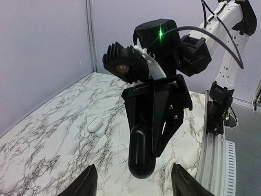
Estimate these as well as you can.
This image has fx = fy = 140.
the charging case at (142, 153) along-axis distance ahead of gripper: 0.041 metres
